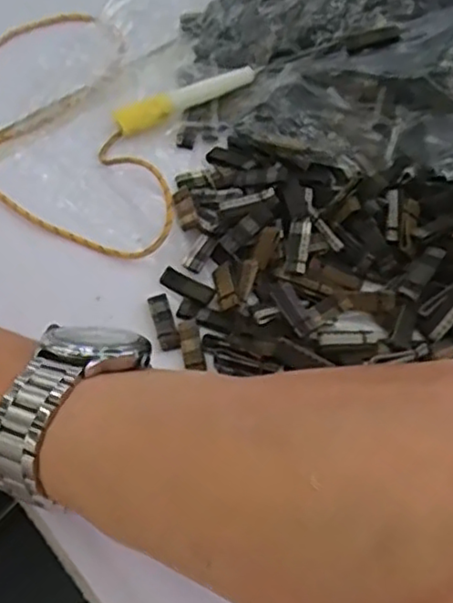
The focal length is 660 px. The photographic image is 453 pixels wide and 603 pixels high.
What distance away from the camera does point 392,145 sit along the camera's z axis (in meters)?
0.371

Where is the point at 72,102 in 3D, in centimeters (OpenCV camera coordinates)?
(-8.9, -11.5, 38.9)

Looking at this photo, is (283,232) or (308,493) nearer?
(308,493)

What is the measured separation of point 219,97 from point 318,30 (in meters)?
0.069

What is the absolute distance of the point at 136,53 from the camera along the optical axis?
410mm

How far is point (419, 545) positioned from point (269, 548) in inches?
1.41

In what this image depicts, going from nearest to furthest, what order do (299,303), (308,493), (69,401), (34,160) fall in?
(308,493), (69,401), (299,303), (34,160)

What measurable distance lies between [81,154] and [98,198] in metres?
0.031

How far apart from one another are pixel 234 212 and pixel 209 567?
0.203m

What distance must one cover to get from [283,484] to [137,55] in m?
0.321

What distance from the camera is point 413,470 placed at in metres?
0.157

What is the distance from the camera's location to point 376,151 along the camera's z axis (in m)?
0.375

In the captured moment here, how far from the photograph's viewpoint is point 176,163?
379mm

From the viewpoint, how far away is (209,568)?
0.558ft

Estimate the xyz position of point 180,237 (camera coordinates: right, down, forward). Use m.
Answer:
(-0.024, -0.032, 0.339)

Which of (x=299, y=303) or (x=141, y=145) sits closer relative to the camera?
(x=299, y=303)

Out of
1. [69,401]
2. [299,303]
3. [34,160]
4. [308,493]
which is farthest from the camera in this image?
[34,160]

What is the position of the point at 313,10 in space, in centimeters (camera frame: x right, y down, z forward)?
(4.9, -16.6, 39.3)

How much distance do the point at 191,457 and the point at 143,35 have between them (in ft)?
1.031

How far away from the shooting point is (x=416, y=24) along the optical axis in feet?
1.268

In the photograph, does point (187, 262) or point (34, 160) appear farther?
point (34, 160)

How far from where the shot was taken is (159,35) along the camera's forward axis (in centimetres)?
41.4

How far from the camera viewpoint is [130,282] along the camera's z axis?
13.08 inches
